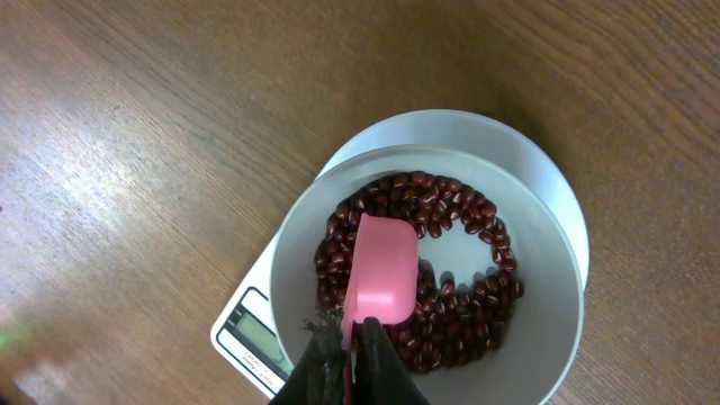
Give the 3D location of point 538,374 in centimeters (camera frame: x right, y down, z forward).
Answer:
(7.0, 6.6, 13.9)

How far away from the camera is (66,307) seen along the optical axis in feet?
0.951

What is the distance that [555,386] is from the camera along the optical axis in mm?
130

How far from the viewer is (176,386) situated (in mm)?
273

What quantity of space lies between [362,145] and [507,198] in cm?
7.5

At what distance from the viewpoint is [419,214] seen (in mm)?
173

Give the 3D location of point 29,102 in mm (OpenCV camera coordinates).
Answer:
(-252, -76, 278)

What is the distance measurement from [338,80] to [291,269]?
123 millimetres

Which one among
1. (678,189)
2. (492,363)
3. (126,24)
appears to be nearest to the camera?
(492,363)

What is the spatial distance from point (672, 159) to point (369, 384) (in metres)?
0.213

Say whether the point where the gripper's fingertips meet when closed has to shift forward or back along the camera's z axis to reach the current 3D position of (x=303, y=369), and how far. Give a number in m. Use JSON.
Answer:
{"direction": "back", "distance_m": 0.030}

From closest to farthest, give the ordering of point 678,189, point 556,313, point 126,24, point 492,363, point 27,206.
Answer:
1. point 556,313
2. point 492,363
3. point 678,189
4. point 126,24
5. point 27,206

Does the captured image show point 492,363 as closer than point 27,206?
Yes

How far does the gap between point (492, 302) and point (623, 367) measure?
0.104m

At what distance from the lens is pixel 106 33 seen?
25.8 centimetres

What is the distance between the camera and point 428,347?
0.572 feet

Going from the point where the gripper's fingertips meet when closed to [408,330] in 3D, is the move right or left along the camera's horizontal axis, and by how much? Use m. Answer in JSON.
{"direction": "right", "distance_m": 0.025}

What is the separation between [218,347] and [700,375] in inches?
11.07

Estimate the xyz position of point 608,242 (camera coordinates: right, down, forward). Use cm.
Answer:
(13.8, 2.2, 19.9)

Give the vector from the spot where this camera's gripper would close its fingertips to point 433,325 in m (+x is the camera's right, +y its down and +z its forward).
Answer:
(0.037, 0.025, 0.081)

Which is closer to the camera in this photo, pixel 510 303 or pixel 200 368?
pixel 510 303

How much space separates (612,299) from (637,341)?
0.026 metres

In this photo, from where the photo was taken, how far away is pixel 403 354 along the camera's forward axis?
0.176m

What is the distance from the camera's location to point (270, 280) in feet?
0.495

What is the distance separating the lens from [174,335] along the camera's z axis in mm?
269

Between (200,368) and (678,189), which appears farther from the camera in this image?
(200,368)

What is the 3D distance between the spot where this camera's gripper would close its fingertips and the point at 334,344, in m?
0.021
